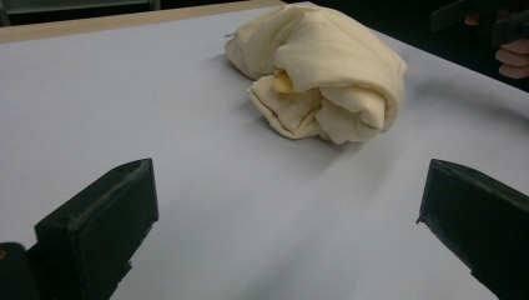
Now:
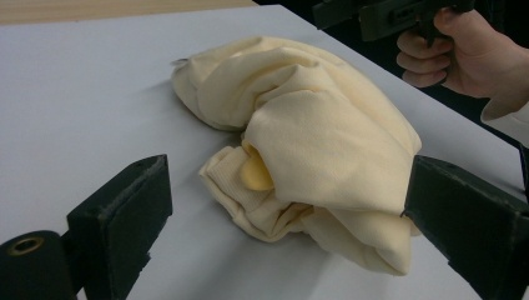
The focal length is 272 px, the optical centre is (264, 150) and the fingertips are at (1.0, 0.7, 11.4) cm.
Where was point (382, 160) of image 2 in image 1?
[359, 57]
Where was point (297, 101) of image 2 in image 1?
[304, 31]
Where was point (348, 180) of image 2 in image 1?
[335, 67]
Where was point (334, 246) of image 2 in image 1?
[337, 129]
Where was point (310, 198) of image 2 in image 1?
[312, 80]
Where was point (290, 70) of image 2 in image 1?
[300, 16]
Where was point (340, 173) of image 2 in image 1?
[330, 64]
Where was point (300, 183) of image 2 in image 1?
[306, 74]
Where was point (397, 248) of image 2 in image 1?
[370, 107]
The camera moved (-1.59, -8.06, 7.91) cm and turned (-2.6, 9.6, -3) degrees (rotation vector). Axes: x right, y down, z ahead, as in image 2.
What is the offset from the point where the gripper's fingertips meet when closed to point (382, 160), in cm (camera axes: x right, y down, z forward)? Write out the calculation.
Same point in image 1: (359, 57)
Lens distortion: small
Without the rotation = (359, 57) rotated by (2.6, -9.6, 3) degrees = (316, 51)
Parallax in y = 51 - 160 = -109 px
Pixels from centre = 51 - 150 = -99 px
Depth = (focal length · move down - pixels from centre · move ahead) / parallax = (272 · (-8.06) - (-99) · 7.91) / (-109) = (-2192.32 - (-783.09)) / (-109) = -1409.23 / (-109) = 12.9 cm
Right of the camera = (x - centre x) · depth / focal length = (382 - 264) · 12.9 / 272 = 5.6 cm
Down from the camera = (y - centre y) · depth / focal length = (160 - 150) · 12.9 / 272 = 0.5 cm
From the fingertips = (right, down, depth) - fingertips = (5.6, 0.5, 12.9) - (1.0, 0.7, 11.4) = (4.6, -0.2, 1.5) cm
Between the fingers? no
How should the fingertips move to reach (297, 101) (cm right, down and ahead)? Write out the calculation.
Same point in image 1: (304, 31)
Lens distortion: small
Without the rotation = (304, 31) rotated by (2.6, -9.6, 3) degrees = (265, 19)
Parallax in y = 19 - 101 = -82 px
Pixels from centre = 19 - 150 = -131 px
Depth = (focal length · move down - pixels from centre · move ahead) / parallax = (272 · (-8.06) - (-131) · 7.91) / (-82) = (-2192.32 - (-1036.21)) / (-82) = -1156.11 / (-82) = 14.1 cm
Right of the camera = (x - centre x) · depth / focal length = (297 - 264) · 14.1 / 272 = 1.7 cm
Down from the camera = (y - centre y) · depth / focal length = (101 - 150) · 14.1 / 272 = -2.5 cm
From the fingertips = (right, down, depth) - fingertips = (1.7, -2.5, 14.1) - (1.0, 0.7, 11.4) = (0.7, -3.2, 2.7) cm
Between the fingers? no
